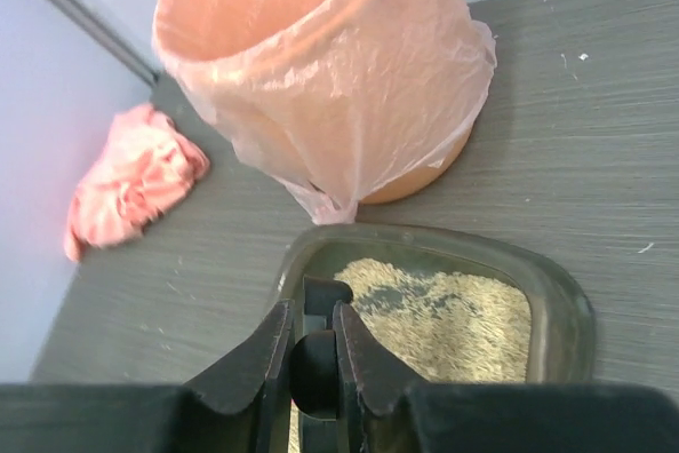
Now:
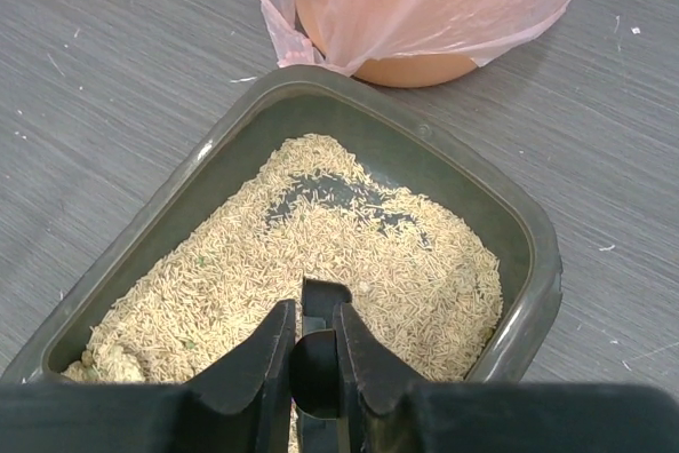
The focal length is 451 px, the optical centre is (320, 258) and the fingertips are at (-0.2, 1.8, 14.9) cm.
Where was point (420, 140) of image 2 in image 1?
[407, 245]
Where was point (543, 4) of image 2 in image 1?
[458, 106]
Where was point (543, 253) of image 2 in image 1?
[535, 289]
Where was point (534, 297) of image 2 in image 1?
[544, 329]
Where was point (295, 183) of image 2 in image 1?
[355, 304]
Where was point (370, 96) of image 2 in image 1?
[360, 230]
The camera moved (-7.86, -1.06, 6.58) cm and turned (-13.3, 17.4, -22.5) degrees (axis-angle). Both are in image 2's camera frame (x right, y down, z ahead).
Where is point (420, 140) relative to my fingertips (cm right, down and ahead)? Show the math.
Match in image 1: (407, 245)
Lens distortion: small
With the camera's turn undone = (407, 245) rotated by (13.3, -17.4, 22.5) degrees = (291, 149)
Parallax in x = 291 - 420 = -129 px
Pixels from centre = 291 - 320 = -29 px
Depth = (focal length * move right - pixels from centre * move ahead) / parallax = (451 * (-7.86) - (-29) * 6.58) / (-129) = (-3544.86 - (-190.82)) / (-129) = -3354.04 / (-129) = 26.0 cm
Right of the camera = (x - centre x) * depth / focal length = (420 - 320) * 26.0 / 451 = 5.8 cm
Down from the camera = (y - centre y) * depth / focal length = (140 - 258) * 26.0 / 451 = -6.8 cm
Offset = (right, down, depth) - fingertips = (5.8, -6.8, 26.0) - (-0.2, 1.8, 14.9) = (6.0, -8.6, 11.1) cm
Would closing now pinch that exact spot? no
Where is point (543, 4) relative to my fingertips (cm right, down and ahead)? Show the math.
Match in image 1: (458, 106)
Lens distortion: small
With the camera's turn undone = (458, 106) rotated by (13.3, -17.4, 22.5) degrees = (395, 37)
Parallax in x = 395 - 543 = -148 px
Pixels from centre = 395 - 320 = 75 px
Depth = (focal length * move right - pixels from centre * move ahead) / parallax = (451 * (-7.86) - 75 * 6.58) / (-148) = (-3544.86 - 493.5) / (-148) = -4038.36 / (-148) = 27.3 cm
Right of the camera ~ 13.6 cm
Down from the camera ~ -15.7 cm
Offset = (right, down, depth) - fingertips = (13.6, -15.7, 27.3) - (-0.2, 1.8, 14.9) = (13.8, -17.5, 12.4) cm
Would closing now pinch that exact spot? no
